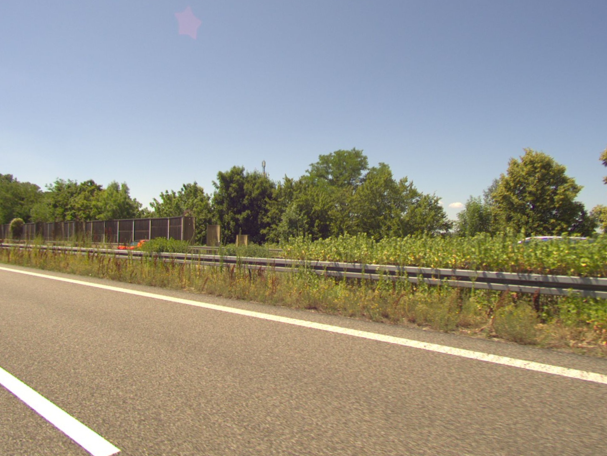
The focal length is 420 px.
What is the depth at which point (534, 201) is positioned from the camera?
28.4m

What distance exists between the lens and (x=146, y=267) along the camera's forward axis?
1415cm

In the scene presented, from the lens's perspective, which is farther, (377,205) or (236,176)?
(236,176)

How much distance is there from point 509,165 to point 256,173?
2574 centimetres

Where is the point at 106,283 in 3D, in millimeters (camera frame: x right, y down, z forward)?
(-5617, 1528, 11568)

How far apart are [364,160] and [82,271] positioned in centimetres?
3411

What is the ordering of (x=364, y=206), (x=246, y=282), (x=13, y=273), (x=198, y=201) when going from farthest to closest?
(x=198, y=201) > (x=364, y=206) > (x=13, y=273) > (x=246, y=282)

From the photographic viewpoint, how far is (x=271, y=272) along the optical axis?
10279 millimetres

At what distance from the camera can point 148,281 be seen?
11.4m

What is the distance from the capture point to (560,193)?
89.8 feet

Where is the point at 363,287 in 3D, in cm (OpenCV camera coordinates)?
(115, 112, 822)

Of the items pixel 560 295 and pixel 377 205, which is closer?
pixel 560 295

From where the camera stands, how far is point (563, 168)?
29.0 m

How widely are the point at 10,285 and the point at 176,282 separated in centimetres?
473

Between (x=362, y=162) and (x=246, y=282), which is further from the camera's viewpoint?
(x=362, y=162)

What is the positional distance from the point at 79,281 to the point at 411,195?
28433 mm

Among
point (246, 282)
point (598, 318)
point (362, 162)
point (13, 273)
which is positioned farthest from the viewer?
point (362, 162)

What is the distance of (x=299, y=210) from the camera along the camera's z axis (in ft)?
133

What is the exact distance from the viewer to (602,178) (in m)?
27.1

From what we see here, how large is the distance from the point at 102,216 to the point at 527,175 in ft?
172

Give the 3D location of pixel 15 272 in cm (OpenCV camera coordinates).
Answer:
(-1074, 161, 1490)

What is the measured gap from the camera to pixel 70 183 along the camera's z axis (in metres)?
76.0

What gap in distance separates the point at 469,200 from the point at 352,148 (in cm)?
1596
